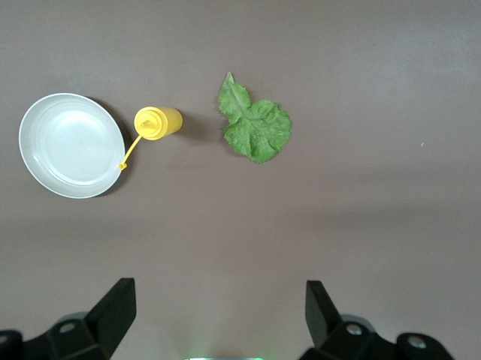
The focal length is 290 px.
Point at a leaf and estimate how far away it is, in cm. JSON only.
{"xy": [258, 130], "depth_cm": 54.2}
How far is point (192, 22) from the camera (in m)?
0.510
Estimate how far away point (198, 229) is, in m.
0.603
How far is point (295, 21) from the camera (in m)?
0.507
